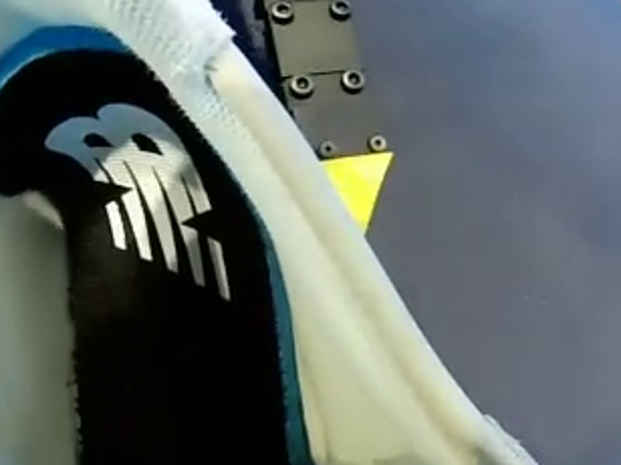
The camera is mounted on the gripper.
- is the spot at x=430, y=315 nearer to camera compared to the spot at x=452, y=99
Yes or no?
- Yes
- What's the distance from my viewpoint to the spot at x=607, y=325?
- About 5.7 inches
- Checking: how far is the spot at x=527, y=208 from my camera right now?
- About 6.1 inches
- Would you say the spot at x=359, y=67 or the spot at x=456, y=190 is farther from the camera?
- The spot at x=456, y=190
- Using depth, how far is the spot at x=527, y=208 from the spot at x=452, y=99?
- About 2.1 inches
- I'd like the distance from the camera to the spot at x=607, y=443.
- About 5.1 inches
